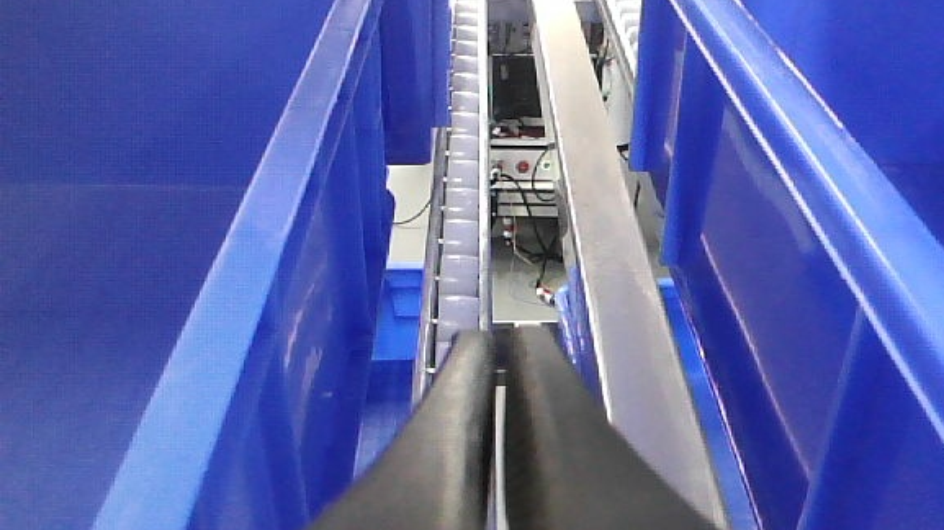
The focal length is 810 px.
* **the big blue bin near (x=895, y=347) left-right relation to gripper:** right
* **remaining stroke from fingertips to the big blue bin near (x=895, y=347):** 5 cm
